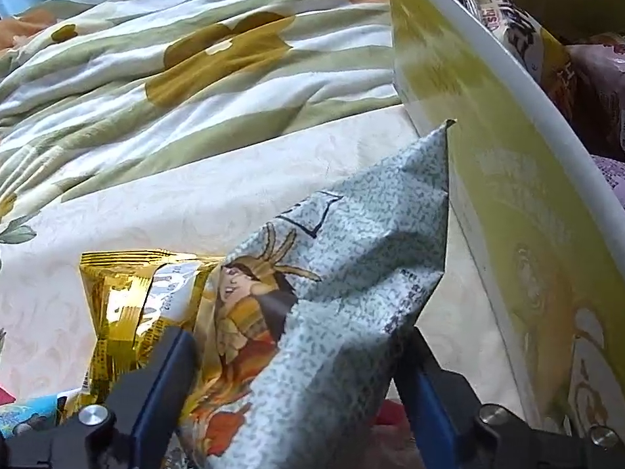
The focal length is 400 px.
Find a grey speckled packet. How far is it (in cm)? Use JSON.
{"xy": [329, 311], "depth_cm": 9.3}
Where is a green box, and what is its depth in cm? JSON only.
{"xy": [539, 154], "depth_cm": 10.0}
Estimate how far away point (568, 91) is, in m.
0.17
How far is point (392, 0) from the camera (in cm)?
20.1
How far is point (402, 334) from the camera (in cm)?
9.5
